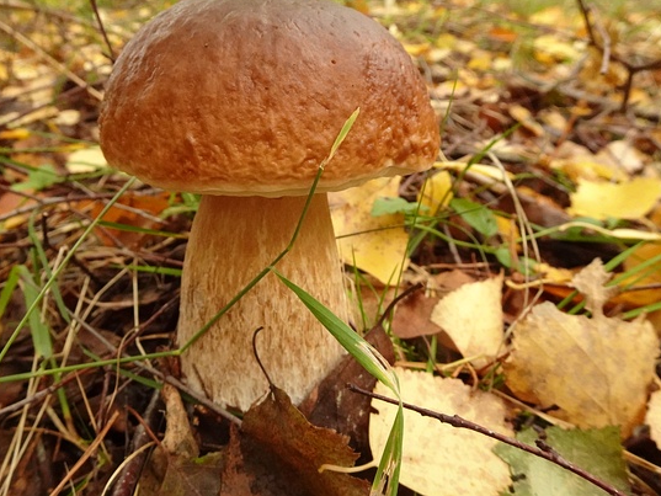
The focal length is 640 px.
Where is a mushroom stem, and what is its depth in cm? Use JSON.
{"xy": [265, 305], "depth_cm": 20.4}
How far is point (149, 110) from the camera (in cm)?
16.6
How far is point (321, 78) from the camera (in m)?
0.164
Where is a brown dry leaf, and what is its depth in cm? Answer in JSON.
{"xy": [584, 366], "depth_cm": 19.0}
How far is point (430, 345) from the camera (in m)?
0.230
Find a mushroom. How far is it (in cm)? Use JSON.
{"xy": [262, 164], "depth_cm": 16.1}
